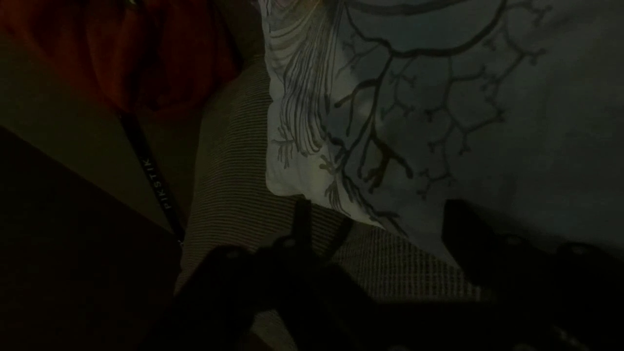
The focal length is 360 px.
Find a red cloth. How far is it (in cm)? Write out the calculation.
Position in the image: (144, 54)
Edges: (43, 58), (233, 58)
Span in pixels = 233 - 43 = 190 px
True span ≈ 35.1 cm
Depth = focal length * true span / span in pixels = 360 * 35.1 / 190 = 66.5 cm
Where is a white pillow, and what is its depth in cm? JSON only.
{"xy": [447, 98], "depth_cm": 15.7}
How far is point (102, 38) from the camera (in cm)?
62.9
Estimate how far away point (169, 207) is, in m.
0.848
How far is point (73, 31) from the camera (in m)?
0.628
